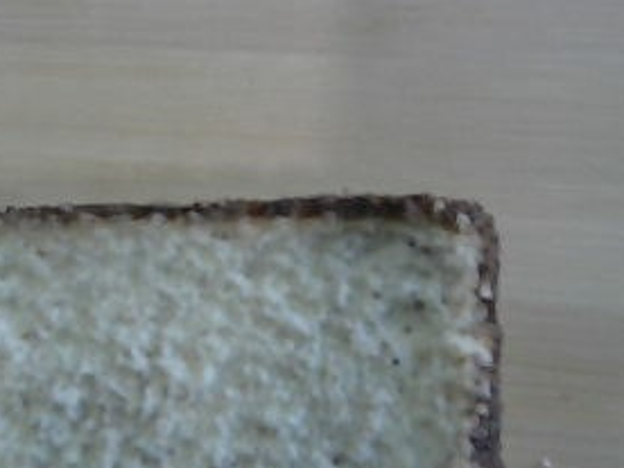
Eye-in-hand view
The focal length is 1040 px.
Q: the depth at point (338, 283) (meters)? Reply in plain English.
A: In camera coordinates, point (338, 283) has a depth of 0.166m.
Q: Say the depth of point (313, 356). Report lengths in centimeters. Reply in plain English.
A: Point (313, 356) lies at roughly 16.6cm from the camera.
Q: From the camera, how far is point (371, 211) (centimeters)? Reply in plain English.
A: Looking through the camera, point (371, 211) is about 16.4cm away.
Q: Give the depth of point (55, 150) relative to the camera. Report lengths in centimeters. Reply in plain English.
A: The estimated depth of point (55, 150) from the camera is 18.5cm.
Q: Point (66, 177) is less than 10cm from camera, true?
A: no
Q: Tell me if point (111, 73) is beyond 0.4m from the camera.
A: no
